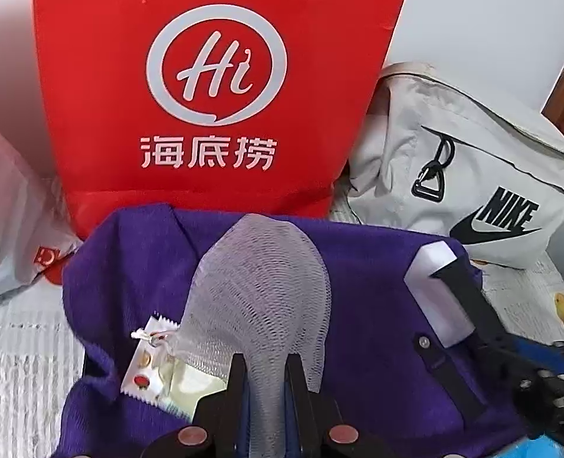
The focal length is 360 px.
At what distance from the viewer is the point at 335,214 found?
1.263 ft

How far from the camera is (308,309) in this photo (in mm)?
135

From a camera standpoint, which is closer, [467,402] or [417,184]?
[467,402]

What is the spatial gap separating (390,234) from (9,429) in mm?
349

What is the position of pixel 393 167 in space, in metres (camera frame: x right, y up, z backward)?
(0.107, 0.061, -0.335)

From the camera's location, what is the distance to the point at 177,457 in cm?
6.5

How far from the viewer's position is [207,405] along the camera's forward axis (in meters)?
0.09

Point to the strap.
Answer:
(453, 382)

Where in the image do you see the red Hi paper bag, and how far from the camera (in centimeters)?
(212,58), 19.9 centimeters

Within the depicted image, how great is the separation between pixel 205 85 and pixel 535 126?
1.190ft

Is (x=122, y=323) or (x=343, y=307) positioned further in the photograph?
(x=343, y=307)

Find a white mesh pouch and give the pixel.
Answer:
(262, 300)

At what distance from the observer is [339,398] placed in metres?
0.24

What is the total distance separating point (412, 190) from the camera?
0.33m

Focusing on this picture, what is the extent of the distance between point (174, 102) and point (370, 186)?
8.46 inches

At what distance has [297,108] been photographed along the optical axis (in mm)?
240

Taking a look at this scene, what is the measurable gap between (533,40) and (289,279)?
56.1 centimetres

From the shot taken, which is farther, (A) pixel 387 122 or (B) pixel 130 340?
(A) pixel 387 122

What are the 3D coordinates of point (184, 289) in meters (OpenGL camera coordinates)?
(-0.073, -0.045, -0.264)

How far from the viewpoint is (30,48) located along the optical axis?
229mm
